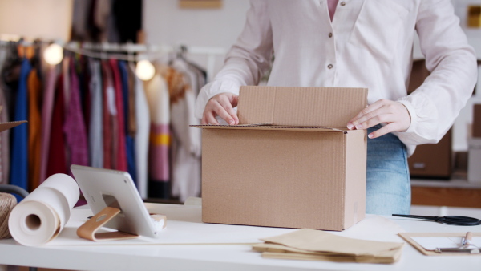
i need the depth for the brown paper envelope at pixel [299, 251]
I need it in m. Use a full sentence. The camera sees the brown paper envelope at pixel [299, 251] at a depth of 1.79m.
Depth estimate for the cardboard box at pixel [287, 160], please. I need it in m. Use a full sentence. The range from the camera to the cardboard box at pixel [287, 160] is 2.03m.
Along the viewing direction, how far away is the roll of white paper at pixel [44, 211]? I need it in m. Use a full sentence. The roll of white paper at pixel [44, 211] appears at a camera distance of 1.90m.
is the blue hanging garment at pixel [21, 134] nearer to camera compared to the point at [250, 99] nope
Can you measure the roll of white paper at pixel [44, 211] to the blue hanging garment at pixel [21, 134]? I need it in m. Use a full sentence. Between the roll of white paper at pixel [44, 211] and the blue hanging garment at pixel [21, 134], the distance is 2.66m.
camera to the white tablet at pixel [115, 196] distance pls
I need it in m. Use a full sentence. The white tablet at pixel [115, 196] lies at roughly 1.96m from the camera.
